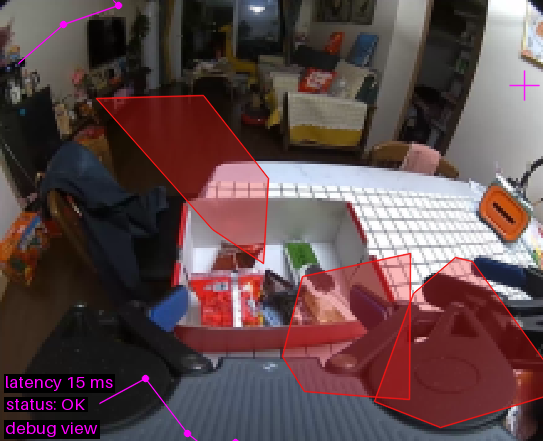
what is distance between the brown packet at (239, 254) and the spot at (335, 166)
18.3 inches
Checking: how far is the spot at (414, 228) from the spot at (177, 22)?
193.8 inches
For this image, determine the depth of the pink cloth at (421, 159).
34.6 inches
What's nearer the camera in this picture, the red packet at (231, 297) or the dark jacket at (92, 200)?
The red packet
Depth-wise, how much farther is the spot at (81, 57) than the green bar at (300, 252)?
55.6 inches
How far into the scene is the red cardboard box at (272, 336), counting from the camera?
11.1 inches
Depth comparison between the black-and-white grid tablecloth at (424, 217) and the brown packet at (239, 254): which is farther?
The black-and-white grid tablecloth
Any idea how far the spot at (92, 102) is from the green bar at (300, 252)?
114.2 inches
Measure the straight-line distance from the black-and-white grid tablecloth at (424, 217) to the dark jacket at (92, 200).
37.0 inches
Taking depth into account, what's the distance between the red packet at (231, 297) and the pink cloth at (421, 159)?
37.2 inches
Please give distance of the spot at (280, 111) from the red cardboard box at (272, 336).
80.4 inches
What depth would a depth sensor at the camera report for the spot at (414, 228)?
21.9 inches
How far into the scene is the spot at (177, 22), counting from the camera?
126.7 inches
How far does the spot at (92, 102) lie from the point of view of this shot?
80.0 inches
